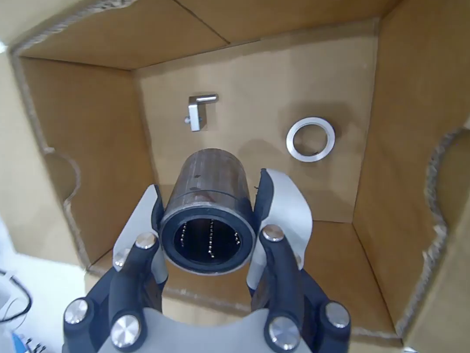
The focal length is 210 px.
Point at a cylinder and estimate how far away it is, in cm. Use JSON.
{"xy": [207, 230], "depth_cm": 12.2}
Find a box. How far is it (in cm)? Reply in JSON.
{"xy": [73, 121], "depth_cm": 21.1}
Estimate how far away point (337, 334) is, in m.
0.063
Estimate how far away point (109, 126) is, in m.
0.253
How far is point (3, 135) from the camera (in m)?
0.189
